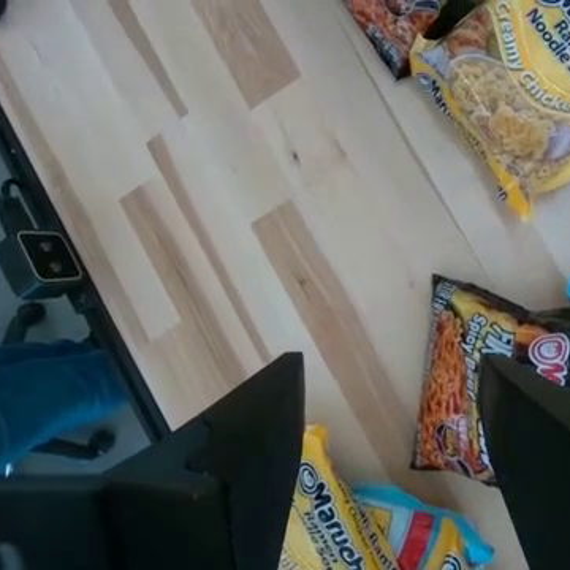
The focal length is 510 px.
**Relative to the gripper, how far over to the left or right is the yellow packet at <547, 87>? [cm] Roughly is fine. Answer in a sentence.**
Measured left/right from the fingertips, the yellow packet at <547, 87> sits 11 centimeters to the right.

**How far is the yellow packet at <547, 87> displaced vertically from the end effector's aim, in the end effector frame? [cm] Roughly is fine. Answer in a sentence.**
The up/down offset of the yellow packet at <547, 87> from the tool axis, in the gripper's own frame, is 6 centimeters up.

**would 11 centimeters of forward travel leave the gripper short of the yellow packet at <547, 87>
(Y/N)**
Y

